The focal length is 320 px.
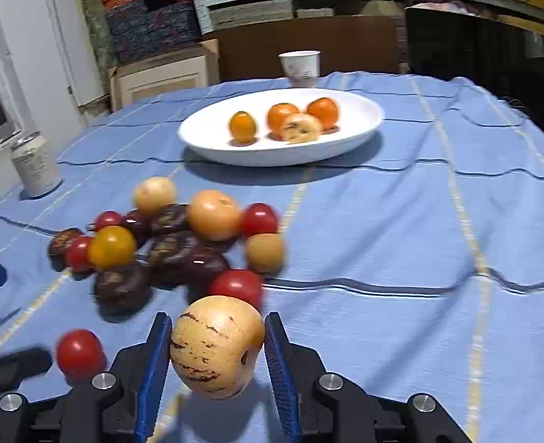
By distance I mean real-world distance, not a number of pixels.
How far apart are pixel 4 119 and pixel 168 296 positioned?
1537 mm

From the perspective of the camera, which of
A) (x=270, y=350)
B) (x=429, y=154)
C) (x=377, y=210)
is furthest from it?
(x=429, y=154)

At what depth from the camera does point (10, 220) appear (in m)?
0.335

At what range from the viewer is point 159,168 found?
377mm

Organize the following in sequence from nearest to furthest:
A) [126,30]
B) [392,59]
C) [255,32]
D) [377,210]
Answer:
[377,210] → [392,59] → [255,32] → [126,30]

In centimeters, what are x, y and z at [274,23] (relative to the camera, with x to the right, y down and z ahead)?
(4.8, -88.7, 122.9)

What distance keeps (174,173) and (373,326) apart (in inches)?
11.11

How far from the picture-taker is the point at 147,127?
54.6 centimetres

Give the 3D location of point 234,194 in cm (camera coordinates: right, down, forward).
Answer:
(-3.6, -2.5, 30.0)

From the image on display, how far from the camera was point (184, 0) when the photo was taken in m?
1.340

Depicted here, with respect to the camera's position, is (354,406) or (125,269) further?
(125,269)

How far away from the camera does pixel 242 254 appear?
23.0 cm

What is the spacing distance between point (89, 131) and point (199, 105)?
9.83 inches

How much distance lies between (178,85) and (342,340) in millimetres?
1523

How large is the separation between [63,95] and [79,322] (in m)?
1.586

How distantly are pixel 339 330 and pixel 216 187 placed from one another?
0.197m

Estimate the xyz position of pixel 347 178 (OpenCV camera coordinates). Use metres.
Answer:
(0.073, -0.041, 0.301)

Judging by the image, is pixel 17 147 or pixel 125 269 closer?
pixel 125 269

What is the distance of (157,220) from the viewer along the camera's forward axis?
247 millimetres

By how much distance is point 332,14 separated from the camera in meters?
1.204

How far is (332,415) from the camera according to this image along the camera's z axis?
2.68 inches

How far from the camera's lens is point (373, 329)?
6.49 inches

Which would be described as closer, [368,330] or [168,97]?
[368,330]
